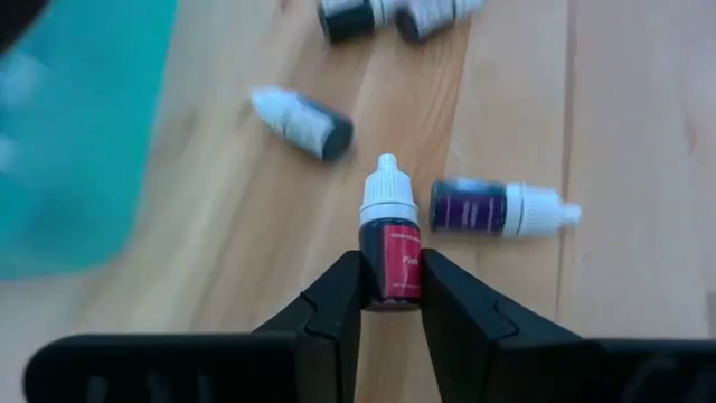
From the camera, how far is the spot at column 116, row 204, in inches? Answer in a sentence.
Relative to the camera, the spot at column 116, row 204 sits at a depth of 5.6 in.

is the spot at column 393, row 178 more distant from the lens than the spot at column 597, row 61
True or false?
false

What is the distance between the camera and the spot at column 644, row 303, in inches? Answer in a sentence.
The distance from the camera to the spot at column 644, row 303 is 4.5 in.

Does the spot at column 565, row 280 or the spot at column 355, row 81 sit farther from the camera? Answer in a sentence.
Between the spot at column 565, row 280 and the spot at column 355, row 81, the object deeper in the scene is the spot at column 355, row 81.

